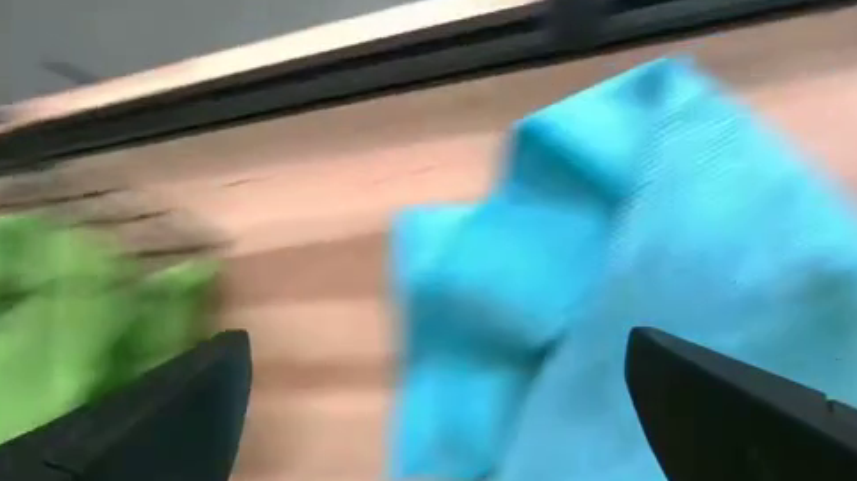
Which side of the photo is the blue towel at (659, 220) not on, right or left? left
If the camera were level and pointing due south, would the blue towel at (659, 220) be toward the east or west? west
